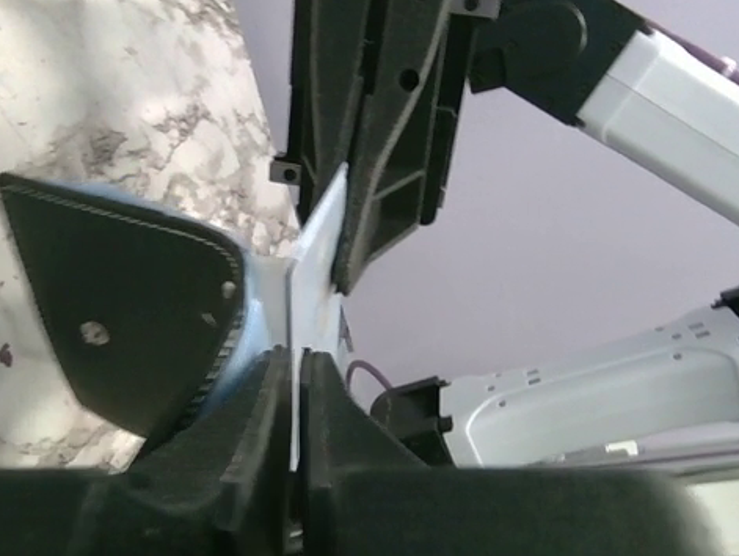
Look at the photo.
how far is it the spot at column 375, row 236 to the spot at column 700, row 8
In centimetres, please. No need to be exact. 51 centimetres.
How much farther than the spot at column 700, row 8 is the spot at column 364, row 289 from the camera (centimetres)? No need to be exact. 16 centimetres.
Estimate the distance from the camera to the spot at column 16, row 336. In centimetres, please. No need to be exact. 25 centimetres.
the depth at the spot at column 47, row 98 (centimetres)? No need to be exact. 30 centimetres.
